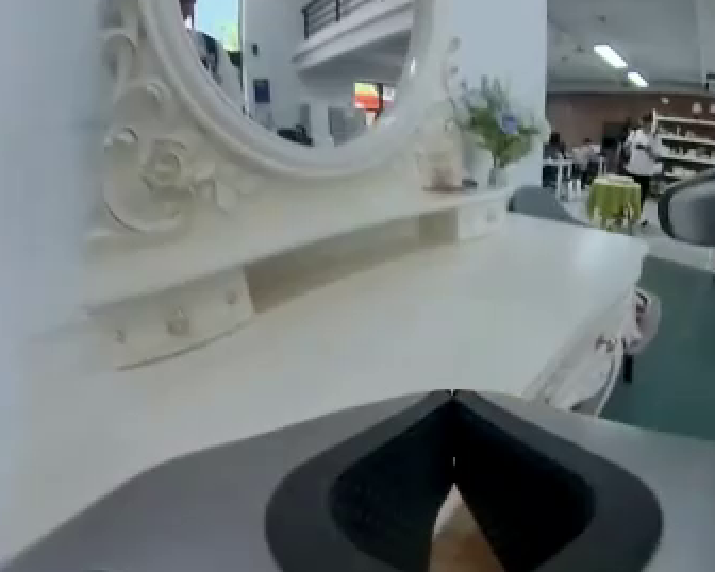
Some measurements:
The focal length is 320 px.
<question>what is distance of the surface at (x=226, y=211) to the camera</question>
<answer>47.8cm, roughly.</answer>
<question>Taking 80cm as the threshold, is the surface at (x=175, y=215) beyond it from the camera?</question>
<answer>no</answer>
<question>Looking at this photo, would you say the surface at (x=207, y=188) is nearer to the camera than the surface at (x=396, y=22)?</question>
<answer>yes</answer>
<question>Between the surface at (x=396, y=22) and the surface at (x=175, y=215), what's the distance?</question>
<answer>Around 54.4cm.</answer>
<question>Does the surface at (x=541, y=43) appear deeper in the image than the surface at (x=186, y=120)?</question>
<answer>yes</answer>
